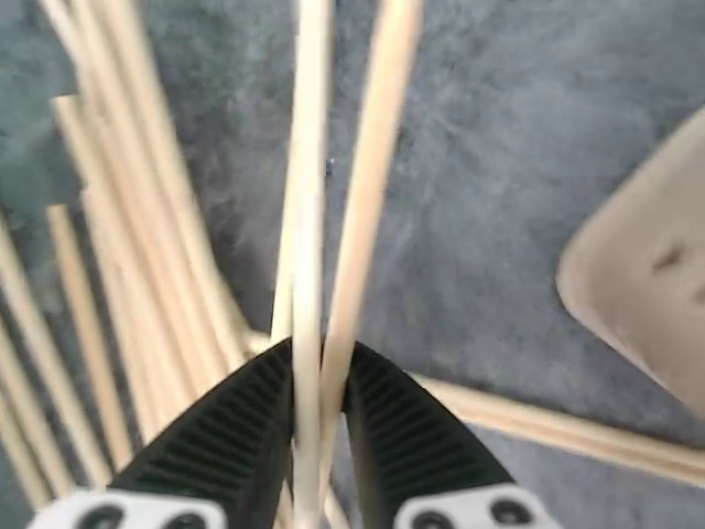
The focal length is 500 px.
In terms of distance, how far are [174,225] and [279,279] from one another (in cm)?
3.1

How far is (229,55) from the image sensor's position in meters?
0.120

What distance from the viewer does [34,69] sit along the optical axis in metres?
0.120

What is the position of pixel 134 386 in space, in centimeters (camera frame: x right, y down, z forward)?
(-6.8, 3.6, 14.8)

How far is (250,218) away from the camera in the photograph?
13.4cm

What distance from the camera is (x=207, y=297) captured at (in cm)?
13.4

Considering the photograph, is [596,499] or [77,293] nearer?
[77,293]

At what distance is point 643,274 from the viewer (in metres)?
0.113

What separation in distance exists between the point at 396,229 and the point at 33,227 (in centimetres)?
9.7

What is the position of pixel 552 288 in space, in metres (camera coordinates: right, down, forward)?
(0.054, 0.007, 0.143)

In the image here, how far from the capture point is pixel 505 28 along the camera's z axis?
0.119 m

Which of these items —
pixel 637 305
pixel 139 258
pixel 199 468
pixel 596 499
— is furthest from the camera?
pixel 596 499

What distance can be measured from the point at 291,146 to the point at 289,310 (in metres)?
0.045

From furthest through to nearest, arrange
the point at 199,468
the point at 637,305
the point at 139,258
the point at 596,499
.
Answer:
the point at 596,499 → the point at 139,258 → the point at 637,305 → the point at 199,468

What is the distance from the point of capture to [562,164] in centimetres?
13.1

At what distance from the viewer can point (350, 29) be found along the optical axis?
118 millimetres

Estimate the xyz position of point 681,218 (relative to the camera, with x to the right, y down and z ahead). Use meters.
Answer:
(0.072, -0.011, 0.113)

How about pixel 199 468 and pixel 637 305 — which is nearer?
pixel 199 468

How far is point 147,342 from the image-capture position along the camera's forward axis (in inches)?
5.53

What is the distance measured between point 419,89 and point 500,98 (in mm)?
21

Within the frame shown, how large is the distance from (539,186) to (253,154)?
0.248 ft

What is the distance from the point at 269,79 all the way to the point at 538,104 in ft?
0.221

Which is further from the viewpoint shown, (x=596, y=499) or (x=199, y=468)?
(x=596, y=499)
